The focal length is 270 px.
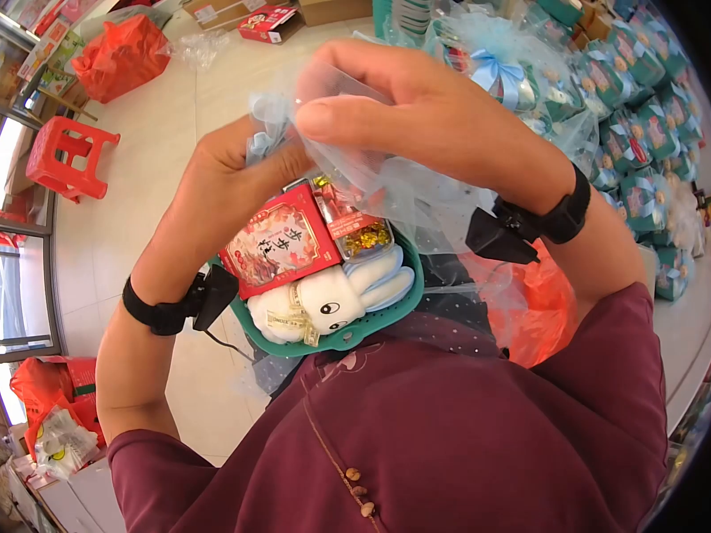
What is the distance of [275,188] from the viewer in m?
0.167

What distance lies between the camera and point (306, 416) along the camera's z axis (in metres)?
0.213

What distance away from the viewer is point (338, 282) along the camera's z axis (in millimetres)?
308

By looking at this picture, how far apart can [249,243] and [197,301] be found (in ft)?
0.373

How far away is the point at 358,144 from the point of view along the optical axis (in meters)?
0.115

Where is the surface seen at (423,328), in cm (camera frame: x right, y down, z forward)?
(8.6, 7.8, 33.2)

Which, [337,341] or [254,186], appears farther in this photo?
[337,341]

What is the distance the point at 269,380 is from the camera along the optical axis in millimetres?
419

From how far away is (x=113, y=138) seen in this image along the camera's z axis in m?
0.840

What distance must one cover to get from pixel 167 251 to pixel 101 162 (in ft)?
4.583

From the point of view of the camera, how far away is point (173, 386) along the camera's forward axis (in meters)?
0.343

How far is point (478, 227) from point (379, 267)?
14.9cm

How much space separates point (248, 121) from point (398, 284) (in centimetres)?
24.4

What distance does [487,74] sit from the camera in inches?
14.36

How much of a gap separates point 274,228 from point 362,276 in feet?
0.371

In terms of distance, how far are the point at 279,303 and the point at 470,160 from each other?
0.857 ft

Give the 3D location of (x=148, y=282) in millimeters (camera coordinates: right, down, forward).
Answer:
(-148, 12, 155)

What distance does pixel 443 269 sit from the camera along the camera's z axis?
38.6 centimetres

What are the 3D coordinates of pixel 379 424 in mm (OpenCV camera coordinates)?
(23, 128, 195)
